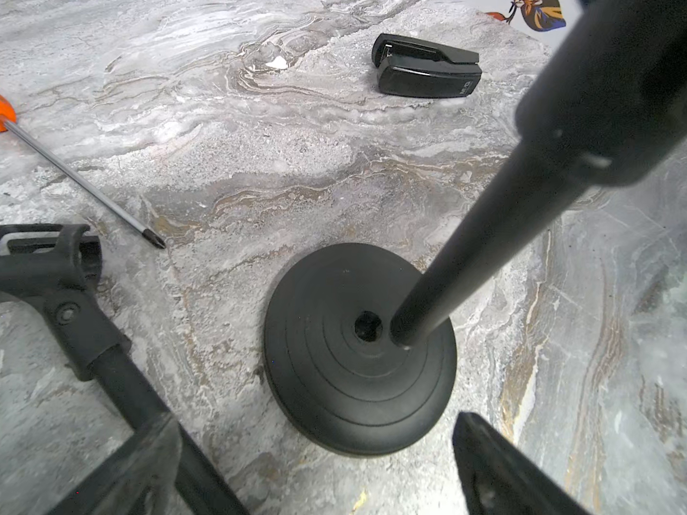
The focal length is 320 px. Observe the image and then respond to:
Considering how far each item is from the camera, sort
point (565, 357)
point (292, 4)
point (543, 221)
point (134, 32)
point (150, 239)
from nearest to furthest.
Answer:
point (543, 221)
point (150, 239)
point (565, 357)
point (134, 32)
point (292, 4)

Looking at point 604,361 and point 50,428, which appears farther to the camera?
point 604,361

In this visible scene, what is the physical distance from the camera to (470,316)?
0.728ft

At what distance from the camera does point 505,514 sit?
82 millimetres

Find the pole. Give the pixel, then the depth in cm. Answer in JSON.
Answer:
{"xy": [480, 241], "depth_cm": 8.3}

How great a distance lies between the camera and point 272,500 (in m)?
0.15

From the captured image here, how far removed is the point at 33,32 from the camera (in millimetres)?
257

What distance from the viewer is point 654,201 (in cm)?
31.4

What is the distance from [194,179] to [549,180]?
8.68 inches

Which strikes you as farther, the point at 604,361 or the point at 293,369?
the point at 604,361

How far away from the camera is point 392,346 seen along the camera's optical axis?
0.588 feet

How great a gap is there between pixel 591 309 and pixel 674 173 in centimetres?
20.8

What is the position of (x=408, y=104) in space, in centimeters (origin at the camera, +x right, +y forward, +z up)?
(6.0, 31.0, 13.6)

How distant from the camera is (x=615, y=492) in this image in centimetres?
19.0

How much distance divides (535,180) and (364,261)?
0.14 meters

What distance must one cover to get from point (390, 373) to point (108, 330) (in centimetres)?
14.2

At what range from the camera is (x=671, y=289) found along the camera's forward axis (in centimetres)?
26.8

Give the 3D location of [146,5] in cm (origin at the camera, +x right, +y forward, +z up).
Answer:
(-19.7, 30.2, 23.5)
